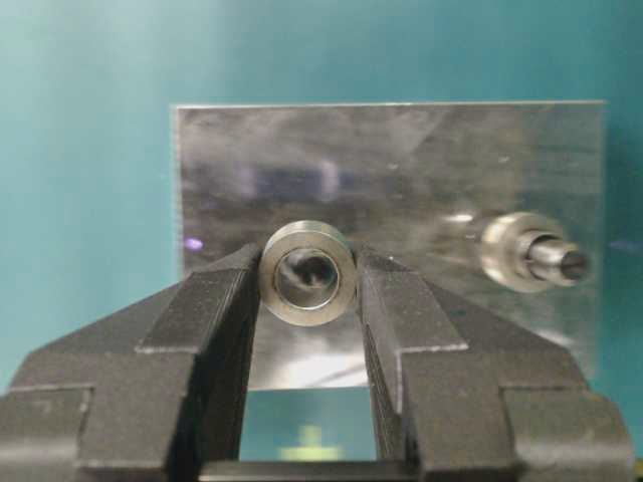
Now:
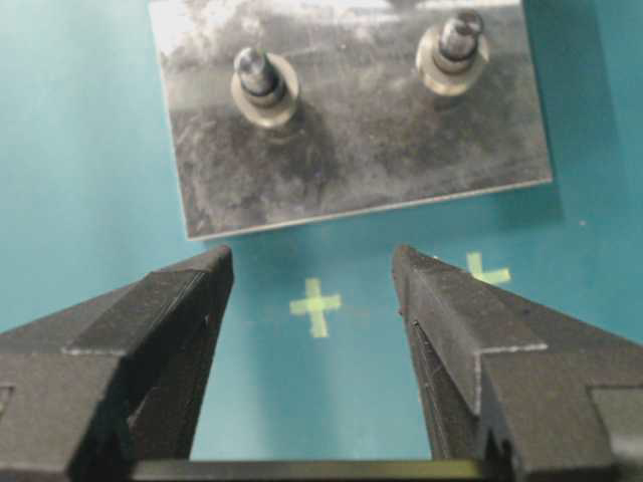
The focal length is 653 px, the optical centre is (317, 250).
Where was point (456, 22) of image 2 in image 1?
[561, 257]
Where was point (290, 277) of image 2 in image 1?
[290, 416]
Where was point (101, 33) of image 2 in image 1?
[100, 104]
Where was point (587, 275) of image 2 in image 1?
hidden
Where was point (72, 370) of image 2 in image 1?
on the gripper
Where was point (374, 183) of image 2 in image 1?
hidden
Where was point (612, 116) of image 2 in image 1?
out of view
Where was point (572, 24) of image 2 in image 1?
[633, 186]
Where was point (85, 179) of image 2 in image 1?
[63, 277]
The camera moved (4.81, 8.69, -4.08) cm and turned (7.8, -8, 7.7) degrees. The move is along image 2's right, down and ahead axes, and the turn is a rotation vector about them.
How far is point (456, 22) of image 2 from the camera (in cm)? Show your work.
Same point in image 1: (561, 257)
Lens distortion: small
Without the rotation = (561, 257) rotated by (-7.8, 8, -7.7) degrees = (678, 308)
Shift in y = 308 - 22 = 286 px
Pixels from centre = 308 - 250 = 58 px
Depth = (focal length * move down - pixels from centre * move ahead) / shift = (653 * 8.69 - 58 * (-4.08)) / 286 = (5674.57 - (-236.64)) / 286 = 5911.21 / 286 = 20.7 cm
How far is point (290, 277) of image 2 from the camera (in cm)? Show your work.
Same point in image 1: (290, 416)
Lens distortion: small
Without the rotation = (290, 416) rotated by (-7.8, 8, -7.7) degrees = (412, 512)
Shift in y = 512 - 277 = 235 px
Pixels from centre = 512 - 250 = 262 px
Depth = (focal length * move down - pixels from centre * move ahead) / shift = (653 * 8.69 - 262 * (-4.08)) / 235 = (5674.57 - (-1068.96)) / 235 = 6743.53 / 235 = 28.7 cm
